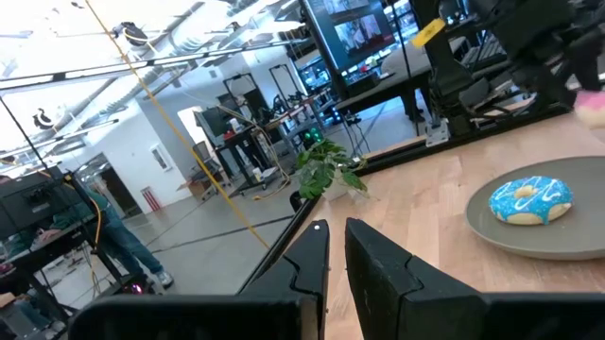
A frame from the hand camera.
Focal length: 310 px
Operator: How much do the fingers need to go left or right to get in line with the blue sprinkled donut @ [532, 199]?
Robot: The lateral move that lines the hand up with the blue sprinkled donut @ [532, 199] is 26.1 centimeters right.
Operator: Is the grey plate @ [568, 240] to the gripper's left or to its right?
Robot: Measured against the claw, the grey plate @ [568, 240] lies right.
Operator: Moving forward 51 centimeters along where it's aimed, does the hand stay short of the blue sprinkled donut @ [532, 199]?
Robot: No.
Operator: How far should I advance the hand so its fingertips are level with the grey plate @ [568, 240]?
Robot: Along where the gripper points, the separation between its tips and the grey plate @ [568, 240] is 17.7 centimeters.
